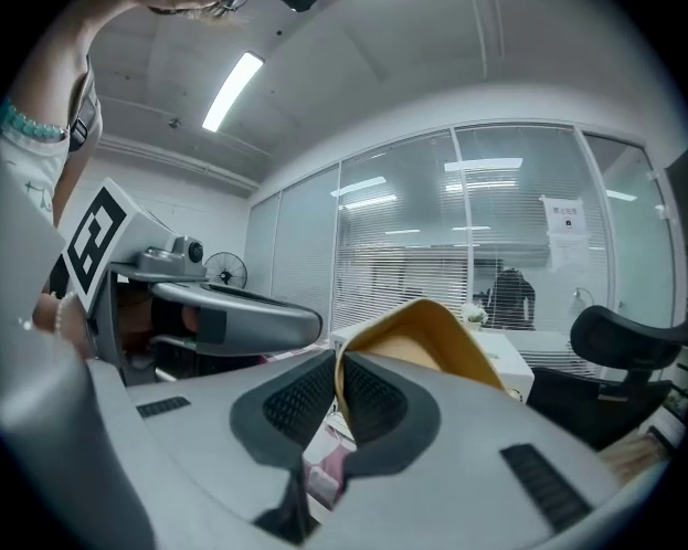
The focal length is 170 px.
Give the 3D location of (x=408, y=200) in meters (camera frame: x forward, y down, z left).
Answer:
(1.129, -0.553, -0.477)

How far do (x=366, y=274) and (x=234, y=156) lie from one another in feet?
10.430

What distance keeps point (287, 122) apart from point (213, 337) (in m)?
3.114

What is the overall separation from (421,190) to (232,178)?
2.908 meters

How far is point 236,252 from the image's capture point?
2713 mm

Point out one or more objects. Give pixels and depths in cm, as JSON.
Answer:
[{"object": "container", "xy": [426, 334], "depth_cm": 14.3}]

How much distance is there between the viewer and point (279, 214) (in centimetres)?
214.0

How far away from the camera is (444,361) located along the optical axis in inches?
5.42

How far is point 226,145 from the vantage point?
6.559 feet

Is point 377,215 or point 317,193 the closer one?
point 377,215

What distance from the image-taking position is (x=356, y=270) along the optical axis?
4.512 feet

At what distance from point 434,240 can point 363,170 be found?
0.912 m

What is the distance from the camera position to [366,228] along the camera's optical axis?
4.390 ft

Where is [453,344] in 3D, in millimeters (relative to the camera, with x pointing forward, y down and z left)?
(134, 65, -103)

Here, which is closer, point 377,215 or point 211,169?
point 377,215

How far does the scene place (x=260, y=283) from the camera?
2360 mm

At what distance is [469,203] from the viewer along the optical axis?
870 millimetres

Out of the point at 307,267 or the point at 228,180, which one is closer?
the point at 307,267
